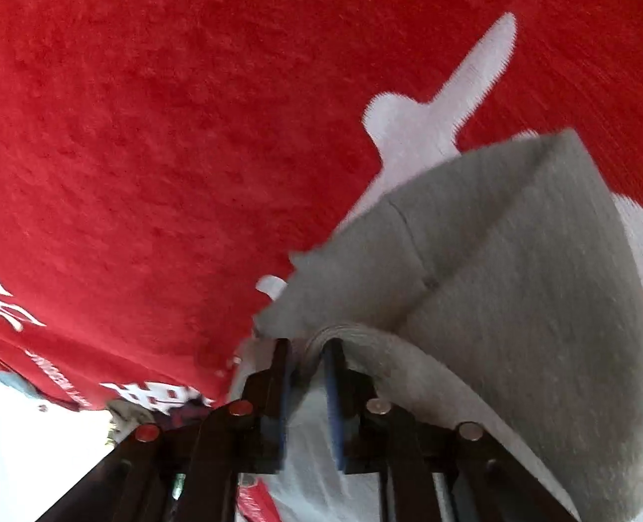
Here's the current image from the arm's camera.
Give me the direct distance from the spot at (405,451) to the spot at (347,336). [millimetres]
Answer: 57
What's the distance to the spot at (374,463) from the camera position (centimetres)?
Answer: 7.0
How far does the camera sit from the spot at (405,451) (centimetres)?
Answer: 6.2
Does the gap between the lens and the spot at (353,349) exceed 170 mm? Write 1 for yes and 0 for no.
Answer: 0
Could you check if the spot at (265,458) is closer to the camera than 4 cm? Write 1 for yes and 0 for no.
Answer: 0
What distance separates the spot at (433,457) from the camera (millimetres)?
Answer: 69
